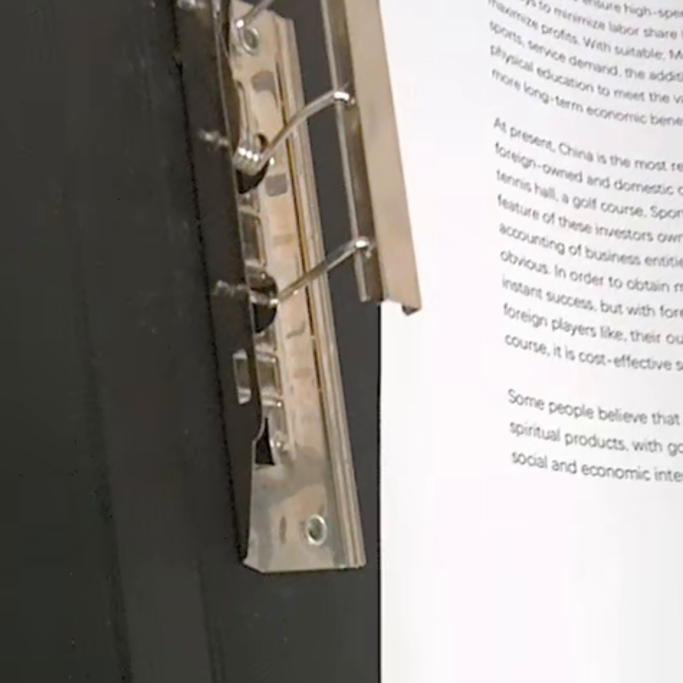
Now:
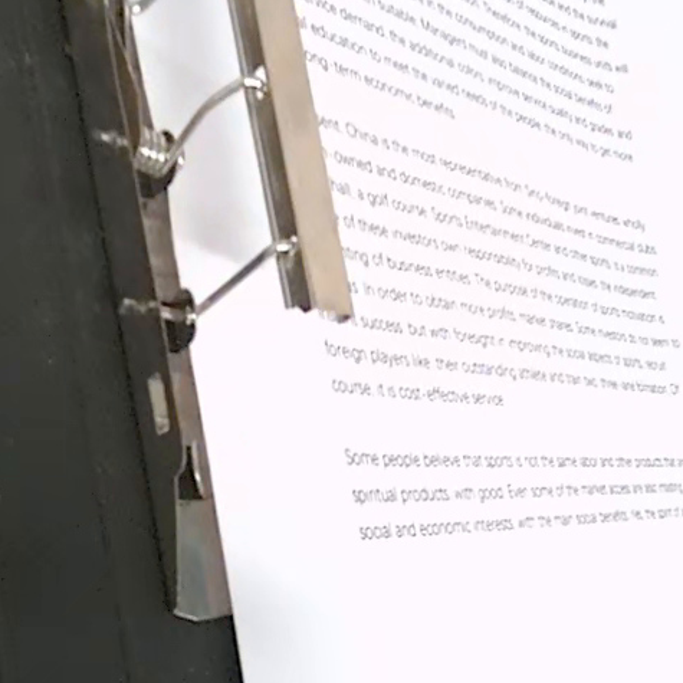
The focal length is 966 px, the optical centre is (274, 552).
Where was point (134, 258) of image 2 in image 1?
[226, 245]
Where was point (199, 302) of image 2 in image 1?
[280, 289]
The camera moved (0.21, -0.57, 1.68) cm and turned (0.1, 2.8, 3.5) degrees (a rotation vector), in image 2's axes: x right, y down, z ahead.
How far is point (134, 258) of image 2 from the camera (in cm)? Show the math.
Same point in image 1: (226, 245)
Lens distortion: small, but non-square pixels can throw off triangulation
Depth by eye ≈ 14.3 cm
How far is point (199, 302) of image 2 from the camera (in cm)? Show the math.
Same point in image 1: (280, 289)
Lens distortion: small, but non-square pixels can throw off triangulation
Depth by eye ≈ 15.1 cm
